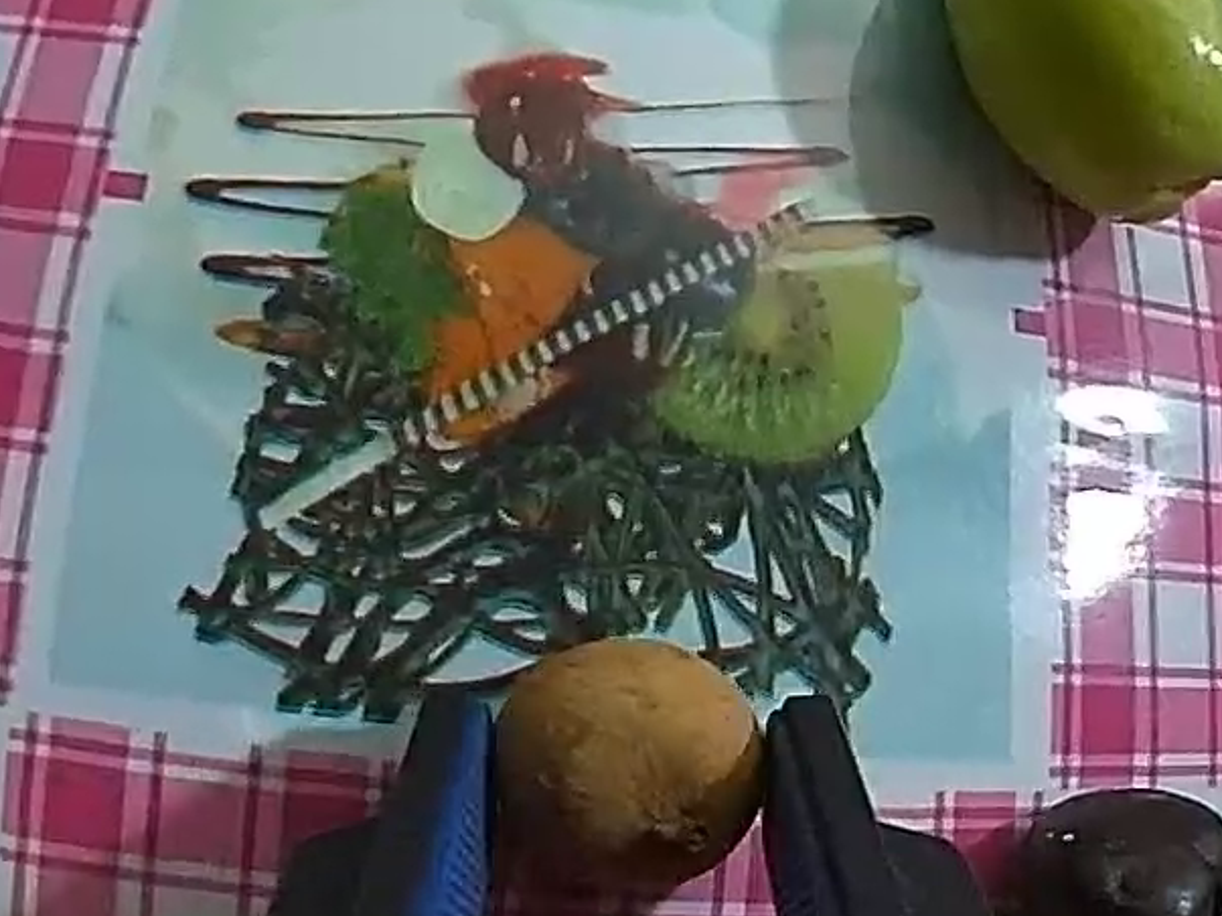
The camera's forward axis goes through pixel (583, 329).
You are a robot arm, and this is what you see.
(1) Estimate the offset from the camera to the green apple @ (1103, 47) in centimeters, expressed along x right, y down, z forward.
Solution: 6.1, -4.4, 14.2
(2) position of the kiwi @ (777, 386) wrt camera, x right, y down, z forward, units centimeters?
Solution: 2.0, -0.2, 15.2
